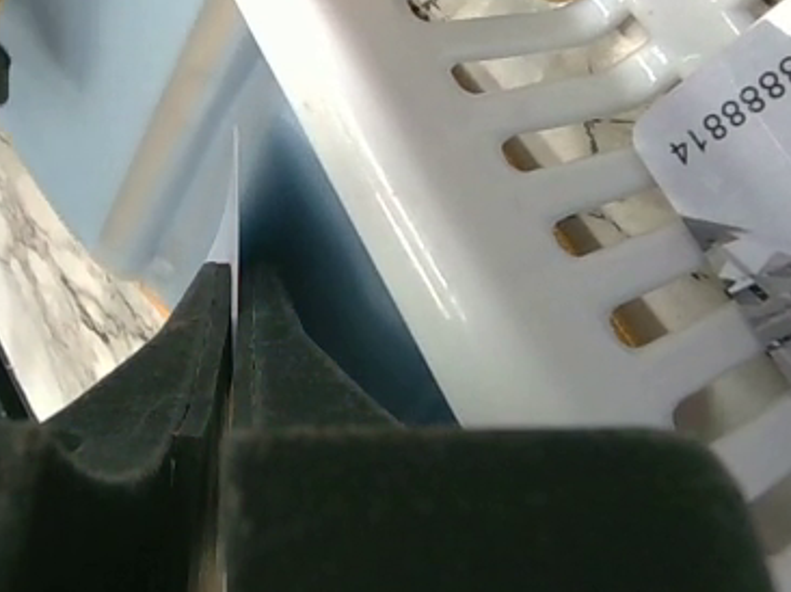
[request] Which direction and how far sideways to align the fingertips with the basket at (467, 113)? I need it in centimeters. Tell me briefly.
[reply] 2.5 centimetres to the right.
